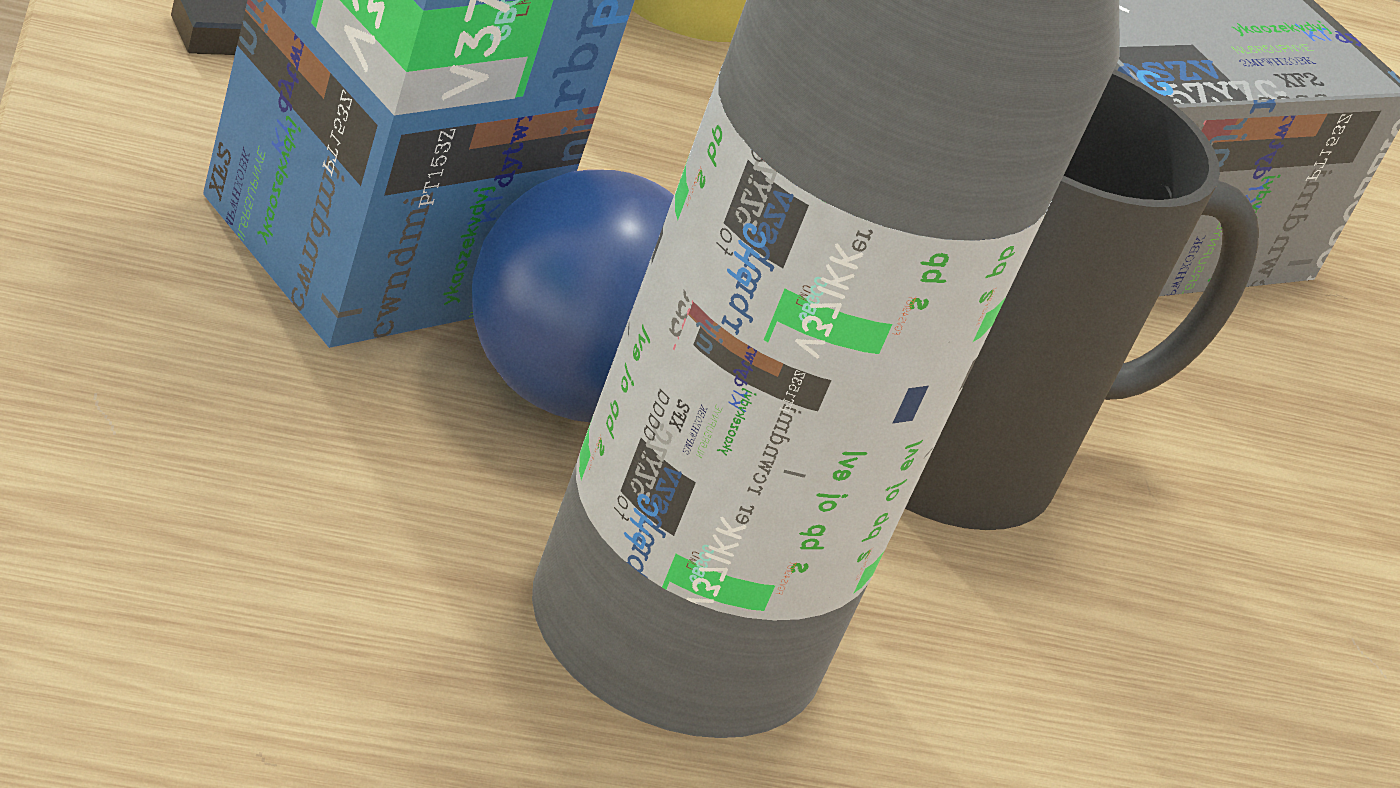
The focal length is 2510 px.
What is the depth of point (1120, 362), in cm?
67.5
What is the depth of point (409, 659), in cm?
58.6
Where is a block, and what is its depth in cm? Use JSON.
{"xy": [209, 25], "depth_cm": 75.0}
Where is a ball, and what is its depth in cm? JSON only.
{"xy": [565, 283], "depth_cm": 63.1}
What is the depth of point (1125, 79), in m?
0.679
